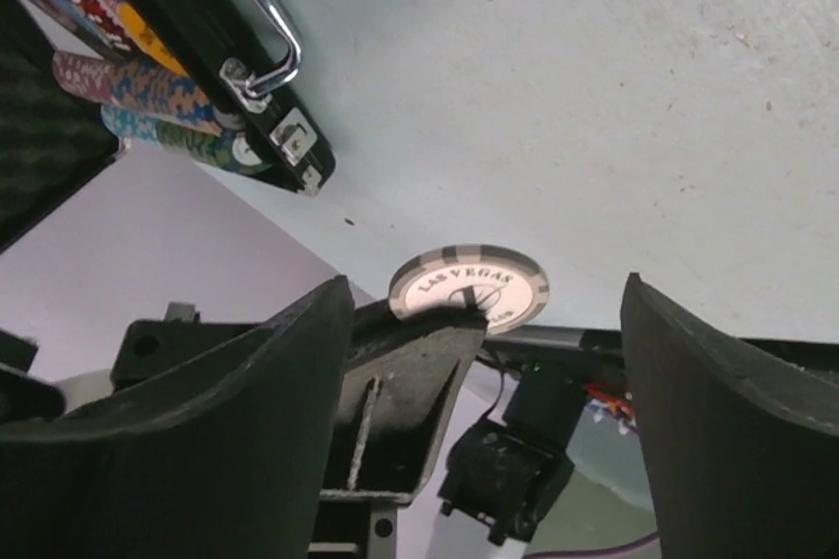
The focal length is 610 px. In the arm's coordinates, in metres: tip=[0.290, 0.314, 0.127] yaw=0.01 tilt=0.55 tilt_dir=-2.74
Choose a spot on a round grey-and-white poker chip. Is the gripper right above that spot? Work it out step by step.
Round grey-and-white poker chip: at (484, 276)
Where the gripper would land: (656, 7)
Offset right in the picture ~ -0.001 m
Offset up in the picture ~ 0.009 m, ignoring height (the point only appears below the landing spot because of the viewpoint)
Picture right, in the arm's axes = (cos(yaw), sin(yaw)) = (cos(0.01), sin(0.01)) = (1.000, 0.010)
Picture up, in the arm's axes = (-sin(yaw), cos(yaw)) = (-0.010, 1.000)
Move = offset right * picture right + offset up * picture up = -0.001 * (1.000, 0.010) + 0.009 * (-0.010, 1.000) = (-0.001, 0.009) m
Goal = tip + move = (0.290, 0.314) + (-0.001, 0.009) = (0.289, 0.323) m
Distance to move = sqrt((-0.001)**2 + 0.009**2) = 0.009 m
Lined up (within 0.02 m)? 0.009 < 0.02, so yes
